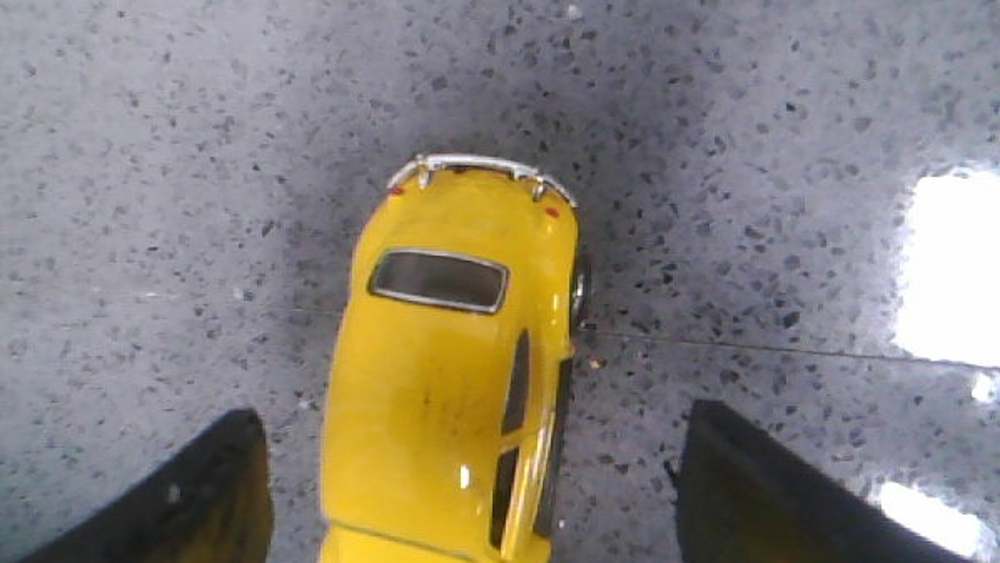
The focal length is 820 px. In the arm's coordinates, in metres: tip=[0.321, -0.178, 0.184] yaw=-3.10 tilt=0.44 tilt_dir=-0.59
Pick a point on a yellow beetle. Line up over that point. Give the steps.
Yellow beetle: at (449, 386)
Spot straight below the gripper: (522, 443)
Gap right in the picture ~ -0.012 m
Gap up in the picture ~ 0.010 m
Picture right, in the arm's axes = (cos(yaw), sin(yaw)) = (cos(-3.10), sin(-3.10)) = (-0.999, -0.042)
Picture up, in the arm's axes = (-sin(yaw), cos(yaw)) = (0.042, -0.999)
Move = gap right * picture right + gap up * picture up = -0.012 * (-0.999, -0.042) + 0.010 * (0.042, -0.999) = (0.012, -0.009) m
New position = tip + move = (0.321, -0.178) + (0.012, -0.009) = (0.333, -0.187) m
Length of the move = sqrt(0.012**2 + (-0.009)**2) = 0.015 m
Lined up before the move (within 0.02 m)? 0.015 < 0.02, so yes
